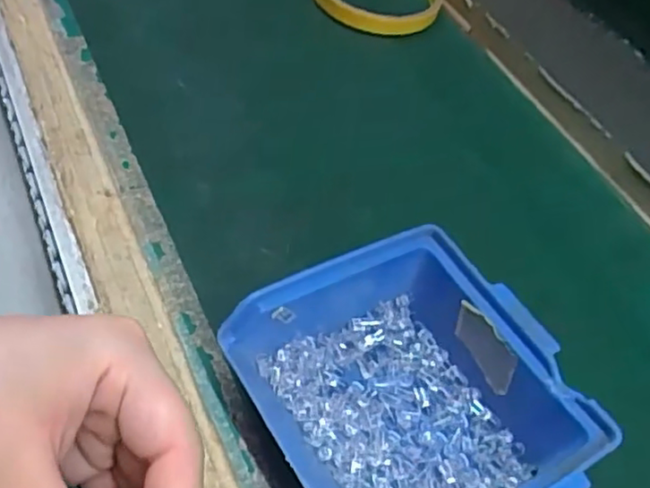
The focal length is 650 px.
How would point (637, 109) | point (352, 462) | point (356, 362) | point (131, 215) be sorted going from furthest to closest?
1. point (637, 109)
2. point (131, 215)
3. point (356, 362)
4. point (352, 462)

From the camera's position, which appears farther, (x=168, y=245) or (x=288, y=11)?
(x=288, y=11)

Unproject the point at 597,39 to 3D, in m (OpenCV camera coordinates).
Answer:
(0.133, -0.099, 0.349)

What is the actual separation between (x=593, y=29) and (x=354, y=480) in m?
0.256

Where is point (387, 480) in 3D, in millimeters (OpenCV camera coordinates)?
(22, 84, 228)

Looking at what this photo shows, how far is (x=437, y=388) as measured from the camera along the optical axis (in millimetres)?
256

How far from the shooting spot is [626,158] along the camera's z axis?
34.8 cm

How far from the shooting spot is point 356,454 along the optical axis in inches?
9.10

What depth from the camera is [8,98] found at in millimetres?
342

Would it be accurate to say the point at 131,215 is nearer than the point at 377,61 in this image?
Yes

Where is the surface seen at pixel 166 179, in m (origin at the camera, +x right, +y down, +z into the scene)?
(-0.076, -0.030, 0.305)

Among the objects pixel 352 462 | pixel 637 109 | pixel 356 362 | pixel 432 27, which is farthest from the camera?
pixel 432 27

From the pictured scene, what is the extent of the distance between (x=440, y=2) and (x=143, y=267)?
0.271 m

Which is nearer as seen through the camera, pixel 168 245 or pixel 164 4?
pixel 168 245

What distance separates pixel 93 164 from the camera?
0.305m

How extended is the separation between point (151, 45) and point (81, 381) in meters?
0.248

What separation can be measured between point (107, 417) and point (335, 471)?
0.088 metres

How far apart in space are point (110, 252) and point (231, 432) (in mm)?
98

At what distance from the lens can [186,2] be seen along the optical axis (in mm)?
387

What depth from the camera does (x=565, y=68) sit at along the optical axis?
0.374 m

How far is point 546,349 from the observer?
22.6 cm

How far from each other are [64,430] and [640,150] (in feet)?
0.977

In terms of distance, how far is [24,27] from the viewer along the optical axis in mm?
360
